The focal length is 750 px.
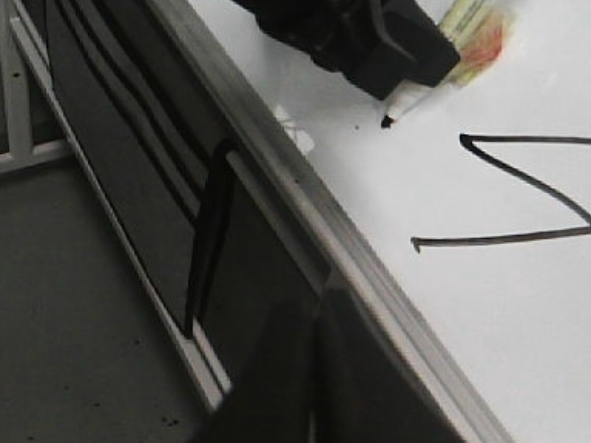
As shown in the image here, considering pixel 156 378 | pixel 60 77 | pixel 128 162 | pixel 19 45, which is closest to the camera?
pixel 128 162

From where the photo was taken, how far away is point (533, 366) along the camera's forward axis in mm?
329

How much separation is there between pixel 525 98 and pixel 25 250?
1126mm

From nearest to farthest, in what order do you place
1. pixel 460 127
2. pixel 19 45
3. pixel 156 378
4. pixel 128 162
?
pixel 460 127 → pixel 128 162 → pixel 19 45 → pixel 156 378

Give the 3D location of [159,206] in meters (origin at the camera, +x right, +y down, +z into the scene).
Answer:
(-0.126, -0.015, 0.709)

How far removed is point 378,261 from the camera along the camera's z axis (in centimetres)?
37.0

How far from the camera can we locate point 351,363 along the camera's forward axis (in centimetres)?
9.1

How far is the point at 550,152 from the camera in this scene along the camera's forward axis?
1.129 feet

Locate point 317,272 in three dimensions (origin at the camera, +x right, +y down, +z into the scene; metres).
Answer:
(0.014, 0.033, 0.502)

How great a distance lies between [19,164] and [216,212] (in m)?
0.828

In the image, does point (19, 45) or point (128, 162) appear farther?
point (19, 45)

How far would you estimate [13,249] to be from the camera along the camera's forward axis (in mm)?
1319

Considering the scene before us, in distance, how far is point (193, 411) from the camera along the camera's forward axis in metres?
1.216

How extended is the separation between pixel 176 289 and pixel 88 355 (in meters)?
0.548

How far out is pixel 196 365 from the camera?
0.782 meters

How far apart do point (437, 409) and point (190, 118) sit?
33.4 cm

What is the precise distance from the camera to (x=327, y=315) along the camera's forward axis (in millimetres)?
104

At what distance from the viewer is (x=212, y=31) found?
450mm

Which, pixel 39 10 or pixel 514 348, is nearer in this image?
pixel 514 348

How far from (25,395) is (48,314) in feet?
0.450

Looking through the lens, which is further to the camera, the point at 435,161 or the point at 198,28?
the point at 198,28

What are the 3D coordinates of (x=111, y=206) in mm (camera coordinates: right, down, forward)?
(-207, -18, 863)

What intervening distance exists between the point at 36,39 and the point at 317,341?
0.999 meters
